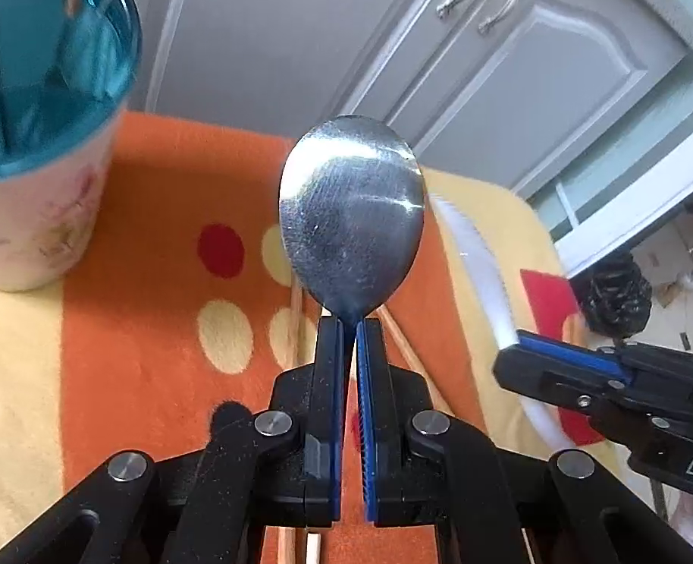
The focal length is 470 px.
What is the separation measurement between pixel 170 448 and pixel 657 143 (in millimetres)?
943

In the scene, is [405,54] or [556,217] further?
[556,217]

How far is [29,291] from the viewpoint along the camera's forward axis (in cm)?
20.2

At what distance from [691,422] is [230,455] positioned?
0.151m

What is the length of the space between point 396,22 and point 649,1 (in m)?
0.382

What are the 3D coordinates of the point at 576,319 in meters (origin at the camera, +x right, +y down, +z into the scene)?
(0.212, 0.040, 0.396)

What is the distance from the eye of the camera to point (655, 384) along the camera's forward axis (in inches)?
6.96

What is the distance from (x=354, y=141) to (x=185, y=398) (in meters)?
0.166

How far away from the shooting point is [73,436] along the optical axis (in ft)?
0.609

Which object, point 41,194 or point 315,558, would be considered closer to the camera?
point 41,194

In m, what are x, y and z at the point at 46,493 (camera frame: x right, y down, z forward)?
(-0.136, 0.103, 0.167)

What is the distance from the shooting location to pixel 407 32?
54.3 centimetres

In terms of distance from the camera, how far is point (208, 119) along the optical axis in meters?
0.635

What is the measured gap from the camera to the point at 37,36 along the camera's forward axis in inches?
6.21

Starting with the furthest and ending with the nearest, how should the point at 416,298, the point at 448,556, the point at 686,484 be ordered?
1. the point at 416,298
2. the point at 686,484
3. the point at 448,556

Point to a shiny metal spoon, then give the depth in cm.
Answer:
(349, 225), 11.5 cm

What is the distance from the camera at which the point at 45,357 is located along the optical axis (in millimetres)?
194

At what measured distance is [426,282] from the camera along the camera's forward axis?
0.330m
